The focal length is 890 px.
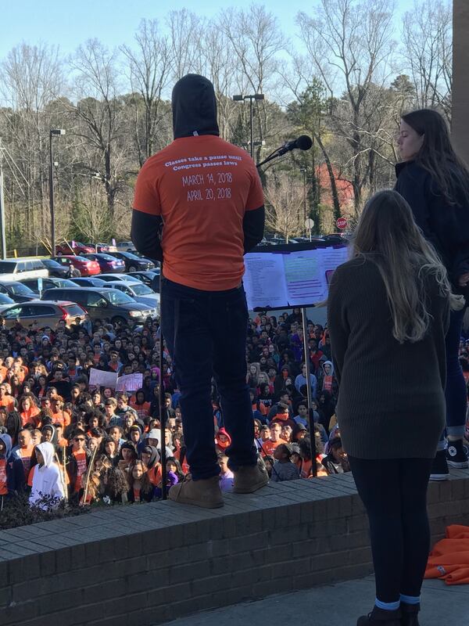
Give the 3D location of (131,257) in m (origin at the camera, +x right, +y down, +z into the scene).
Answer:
(-6.25, -3.40, 54.28)

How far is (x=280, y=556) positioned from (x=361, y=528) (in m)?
0.50

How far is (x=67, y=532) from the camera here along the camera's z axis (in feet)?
12.3

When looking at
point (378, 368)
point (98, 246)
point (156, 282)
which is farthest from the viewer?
point (98, 246)

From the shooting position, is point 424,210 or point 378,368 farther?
point 424,210

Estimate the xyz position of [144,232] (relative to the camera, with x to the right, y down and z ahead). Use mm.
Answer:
(-397, -355, 3959)

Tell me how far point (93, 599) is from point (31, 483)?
576 centimetres

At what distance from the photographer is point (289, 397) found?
43.9 ft

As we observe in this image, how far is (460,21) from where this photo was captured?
1834 centimetres

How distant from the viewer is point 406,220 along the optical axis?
334 cm

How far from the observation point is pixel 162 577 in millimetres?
3832

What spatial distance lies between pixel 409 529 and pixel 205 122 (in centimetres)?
199

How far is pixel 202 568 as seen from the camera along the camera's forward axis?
3.95 metres

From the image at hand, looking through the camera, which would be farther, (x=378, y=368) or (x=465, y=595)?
(x=465, y=595)

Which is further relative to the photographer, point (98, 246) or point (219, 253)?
point (98, 246)

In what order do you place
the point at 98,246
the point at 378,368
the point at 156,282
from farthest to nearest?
the point at 98,246
the point at 156,282
the point at 378,368

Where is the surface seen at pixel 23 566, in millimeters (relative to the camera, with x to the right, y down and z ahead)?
(-814, 978, 3453)

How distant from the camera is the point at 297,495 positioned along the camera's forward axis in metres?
4.34

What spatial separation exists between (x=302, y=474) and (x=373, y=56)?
2046 inches

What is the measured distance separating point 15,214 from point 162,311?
221ft

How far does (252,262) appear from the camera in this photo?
4.83m

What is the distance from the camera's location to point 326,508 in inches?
169

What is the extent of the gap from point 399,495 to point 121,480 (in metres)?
5.27
